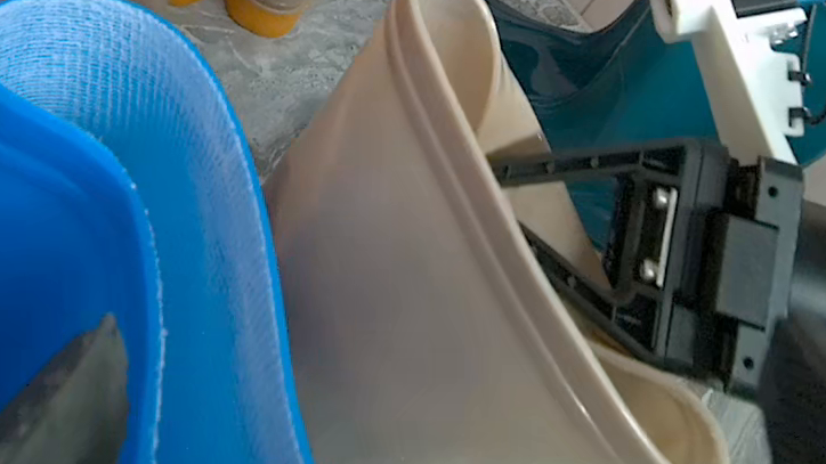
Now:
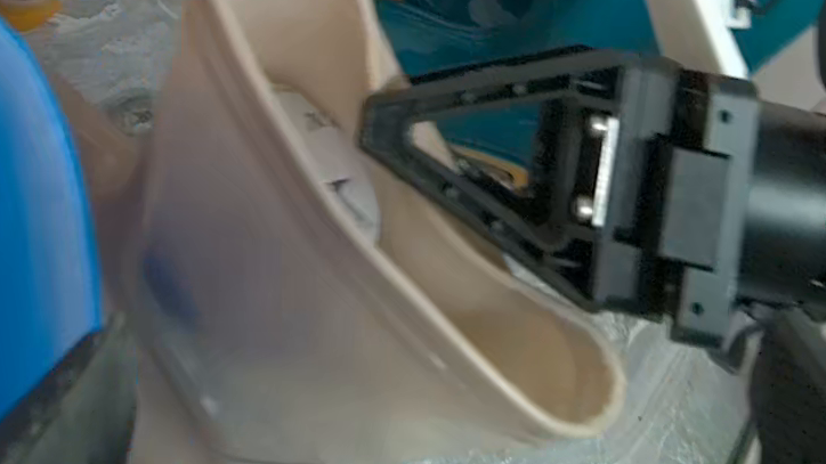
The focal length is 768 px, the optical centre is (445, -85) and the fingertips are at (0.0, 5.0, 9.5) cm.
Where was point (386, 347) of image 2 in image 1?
[533, 389]
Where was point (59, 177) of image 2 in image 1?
[242, 192]
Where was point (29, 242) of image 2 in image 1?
[210, 248]
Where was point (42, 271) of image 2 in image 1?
[223, 277]
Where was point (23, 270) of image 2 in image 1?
[206, 274]
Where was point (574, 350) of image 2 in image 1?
[683, 417]
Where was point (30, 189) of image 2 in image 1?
[213, 200]
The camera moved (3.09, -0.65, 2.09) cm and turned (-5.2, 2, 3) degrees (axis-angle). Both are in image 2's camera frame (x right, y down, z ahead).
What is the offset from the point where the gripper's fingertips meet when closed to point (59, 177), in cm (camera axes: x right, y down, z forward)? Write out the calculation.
Match in image 1: (242, 192)
Lens distortion: small
Corrected for the turn = (242, 192) rotated by (5.2, -2, -3) degrees = (232, 128)
Shift in x = 232 - 59 = 173 px
Pixels from centre = 232 - 445 = -213 px
Depth = (focal length * move right - pixels from centre * move ahead) / shift = (768 * 3.09 - (-213) * 2.09) / 173 = (2373.12 - (-445.17)) / 173 = 2818.29 / 173 = 16.3 cm
Right of the camera ≈ -8.2 cm
Down from the camera ≈ 5.2 cm
Offset = (right, down, depth) - fingertips = (-8.2, 5.2, 16.3) - (0.0, 5.0, 9.5) = (-8.2, 0.2, 6.8) cm
Between the fingers? no
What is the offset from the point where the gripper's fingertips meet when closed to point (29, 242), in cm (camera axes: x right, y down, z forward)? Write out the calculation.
Match in image 1: (210, 248)
Lens distortion: small
Corrected for the turn = (210, 248) rotated by (5.2, -2, -3) degrees = (205, 183)
Shift in x = 205 - 29 = 176 px
Pixels from centre = 205 - 445 = -240 px
Depth = (focal length * move right - pixels from centre * move ahead) / shift = (768 * 3.09 - (-240) * 2.09) / 176 = (2373.12 - (-501.6)) / 176 = 2874.72 / 176 = 16.3 cm
Right of the camera ≈ -8.8 cm
Down from the camera ≈ 6.5 cm
Offset = (right, down, depth) - fingertips = (-8.8, 6.5, 16.3) - (0.0, 5.0, 9.5) = (-8.8, 1.5, 6.8) cm
Between the fingers? no
